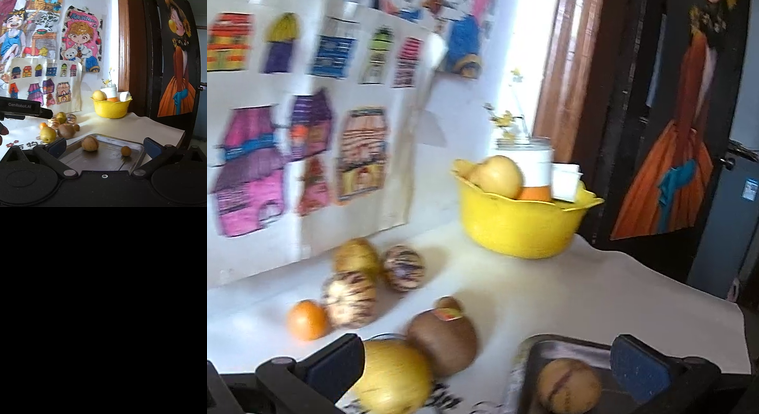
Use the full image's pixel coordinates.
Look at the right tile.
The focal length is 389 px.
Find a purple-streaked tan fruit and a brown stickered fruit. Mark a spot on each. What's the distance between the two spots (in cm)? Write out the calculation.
Purple-streaked tan fruit: pixel (568, 385), depth ≈ 26.9 cm
Brown stickered fruit: pixel (443, 342), depth ≈ 28.4 cm
Gap in the image plane ≈ 9.8 cm
Depth gap = 28.4 - 26.9 = 1.5 cm
Straight-line distance = √(gap in the image plane² + depth gap²) = √(9.8² + 1.5²) = 9.9 cm
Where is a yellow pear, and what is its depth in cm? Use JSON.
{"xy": [393, 380], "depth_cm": 23.1}
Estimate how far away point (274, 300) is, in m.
0.335
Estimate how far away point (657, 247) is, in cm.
116.2
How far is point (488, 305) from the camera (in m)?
0.415
